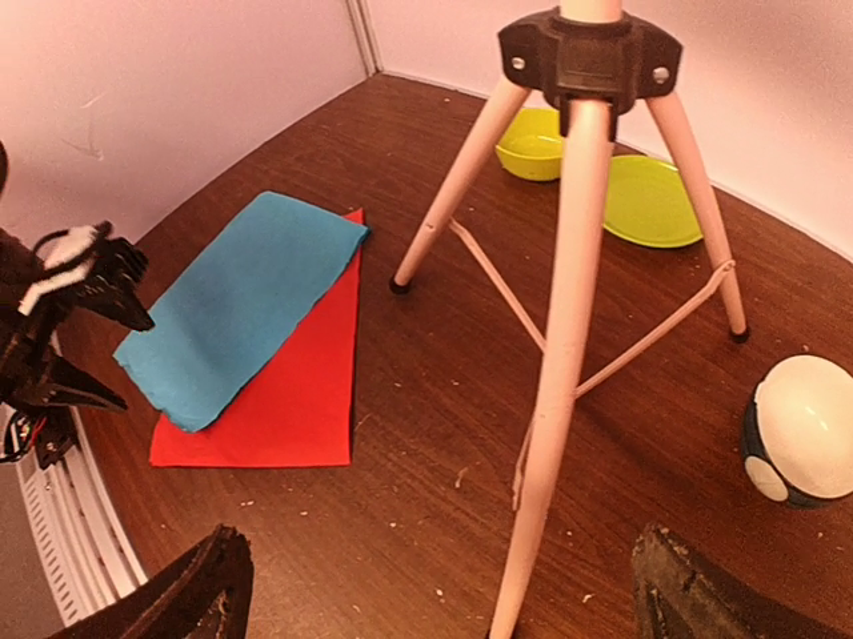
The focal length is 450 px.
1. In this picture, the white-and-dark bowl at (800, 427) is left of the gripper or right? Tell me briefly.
right
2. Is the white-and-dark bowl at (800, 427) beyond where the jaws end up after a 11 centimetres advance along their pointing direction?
yes
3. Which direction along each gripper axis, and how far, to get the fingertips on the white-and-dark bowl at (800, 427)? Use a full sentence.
Move the gripper 28.6 centimetres to the right, 10.1 centimetres down and 14.7 centimetres forward.
